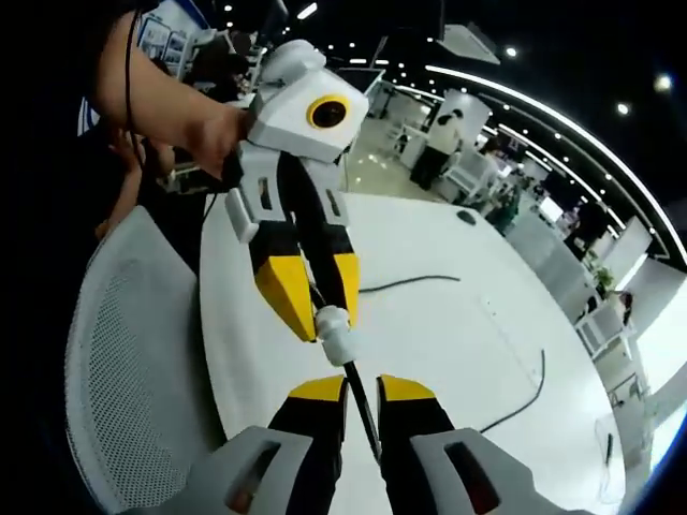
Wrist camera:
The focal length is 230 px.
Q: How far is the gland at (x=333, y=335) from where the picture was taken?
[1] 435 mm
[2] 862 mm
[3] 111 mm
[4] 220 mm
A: 3
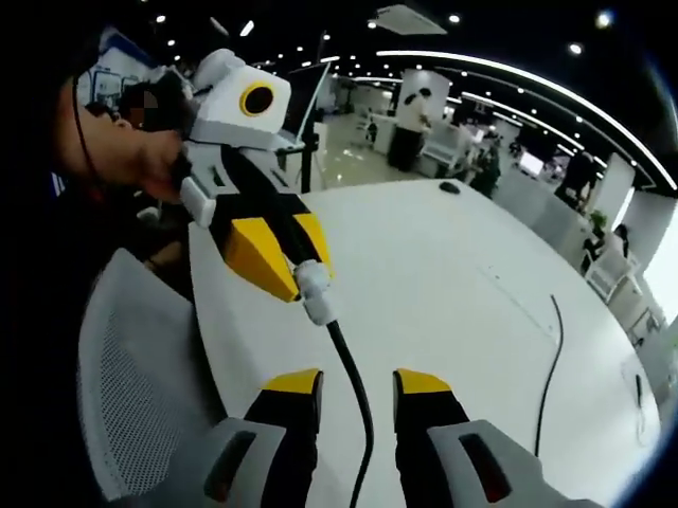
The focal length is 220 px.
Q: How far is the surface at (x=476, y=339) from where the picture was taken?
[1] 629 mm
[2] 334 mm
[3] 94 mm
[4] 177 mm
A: 2
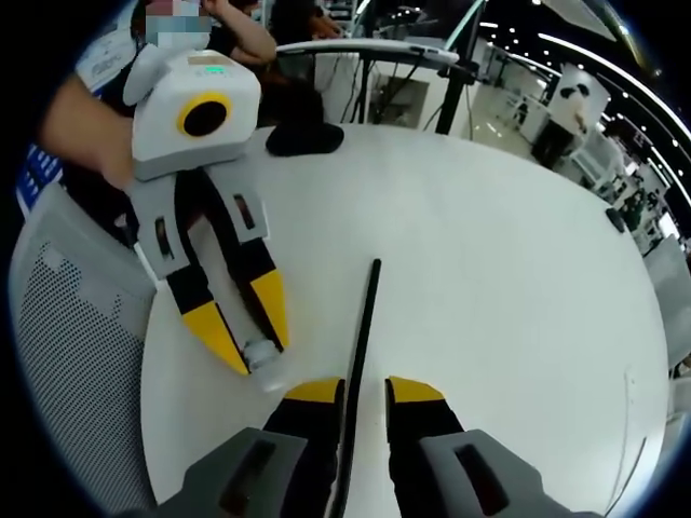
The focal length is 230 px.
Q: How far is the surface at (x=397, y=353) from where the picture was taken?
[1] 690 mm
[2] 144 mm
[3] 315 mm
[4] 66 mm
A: 2
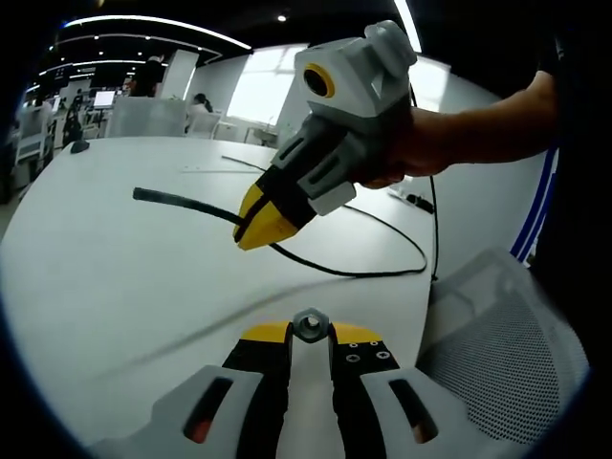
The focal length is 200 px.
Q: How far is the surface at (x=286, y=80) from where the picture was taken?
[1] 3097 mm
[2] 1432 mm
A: 1
